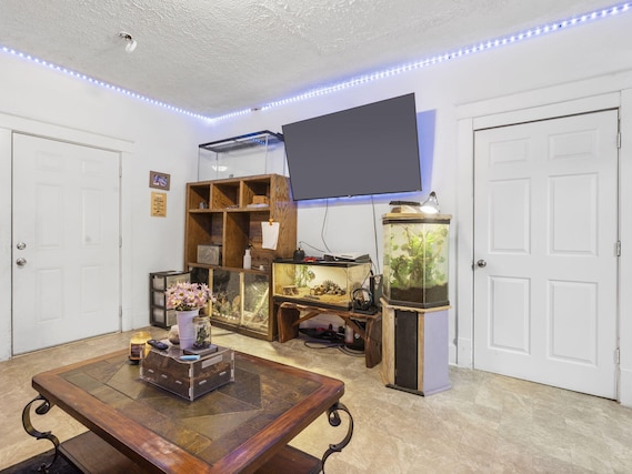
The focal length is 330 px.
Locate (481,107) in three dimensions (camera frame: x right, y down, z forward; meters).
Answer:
(1.45, -1.14, 2.86)

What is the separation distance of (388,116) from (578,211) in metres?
1.72

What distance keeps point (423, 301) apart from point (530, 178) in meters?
1.38

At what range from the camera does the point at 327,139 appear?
11.3 feet

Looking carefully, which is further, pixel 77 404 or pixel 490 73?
pixel 490 73

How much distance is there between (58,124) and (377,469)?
4078 mm

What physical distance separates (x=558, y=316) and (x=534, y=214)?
2.72 feet

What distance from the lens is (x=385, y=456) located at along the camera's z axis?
69.5 inches

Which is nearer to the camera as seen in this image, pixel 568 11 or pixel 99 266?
pixel 568 11

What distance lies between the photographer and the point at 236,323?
3962 mm

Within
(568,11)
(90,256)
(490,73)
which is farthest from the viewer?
(90,256)

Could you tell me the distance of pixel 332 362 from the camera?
9.94 ft

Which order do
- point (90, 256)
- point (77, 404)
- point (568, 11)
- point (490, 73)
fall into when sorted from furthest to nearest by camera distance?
point (90, 256) > point (490, 73) > point (568, 11) > point (77, 404)

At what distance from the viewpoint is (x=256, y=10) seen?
241 centimetres

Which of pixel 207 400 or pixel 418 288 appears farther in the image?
pixel 418 288

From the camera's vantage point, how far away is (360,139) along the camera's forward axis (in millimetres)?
3253

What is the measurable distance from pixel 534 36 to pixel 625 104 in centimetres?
87

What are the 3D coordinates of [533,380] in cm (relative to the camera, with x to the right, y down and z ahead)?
(177, 116, 266)

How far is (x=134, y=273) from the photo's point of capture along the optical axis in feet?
13.1

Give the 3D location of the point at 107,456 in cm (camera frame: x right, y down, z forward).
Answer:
(-93, 98, 147)

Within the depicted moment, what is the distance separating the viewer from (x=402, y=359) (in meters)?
2.50

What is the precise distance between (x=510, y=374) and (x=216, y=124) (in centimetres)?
463

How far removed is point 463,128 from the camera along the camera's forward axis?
9.68 feet
